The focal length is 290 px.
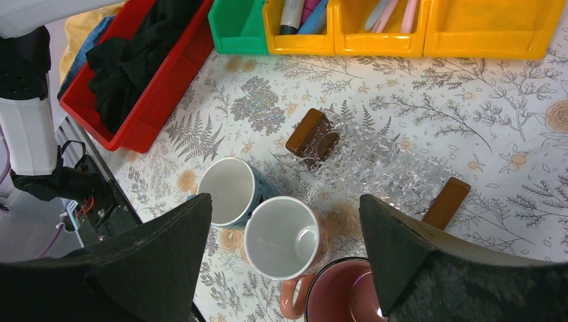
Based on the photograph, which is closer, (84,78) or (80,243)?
(80,243)

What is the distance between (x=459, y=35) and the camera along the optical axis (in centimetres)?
33.7

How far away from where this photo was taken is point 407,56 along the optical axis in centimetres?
38.2

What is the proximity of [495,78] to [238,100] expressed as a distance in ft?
1.26

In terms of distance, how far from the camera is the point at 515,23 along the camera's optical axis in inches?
14.07

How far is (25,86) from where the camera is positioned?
364mm

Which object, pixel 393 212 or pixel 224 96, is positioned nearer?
pixel 393 212

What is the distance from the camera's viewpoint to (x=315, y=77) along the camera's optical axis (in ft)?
1.53

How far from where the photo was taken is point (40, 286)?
1.92 inches

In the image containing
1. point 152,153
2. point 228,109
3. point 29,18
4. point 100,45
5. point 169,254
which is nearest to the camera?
point 169,254

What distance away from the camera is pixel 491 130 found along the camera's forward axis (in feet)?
1.09

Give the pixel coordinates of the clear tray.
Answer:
(395, 171)

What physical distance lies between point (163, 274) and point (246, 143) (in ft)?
1.31

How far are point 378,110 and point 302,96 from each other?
0.412 ft

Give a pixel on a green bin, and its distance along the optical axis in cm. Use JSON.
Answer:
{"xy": [238, 27], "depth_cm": 57.5}

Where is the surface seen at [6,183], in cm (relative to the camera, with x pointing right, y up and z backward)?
(-76.6, -5.2, -78.3)

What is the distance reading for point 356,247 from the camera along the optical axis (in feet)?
1.16

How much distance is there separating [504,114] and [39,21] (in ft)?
1.73

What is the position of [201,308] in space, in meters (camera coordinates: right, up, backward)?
(-0.125, -0.210, -0.422)
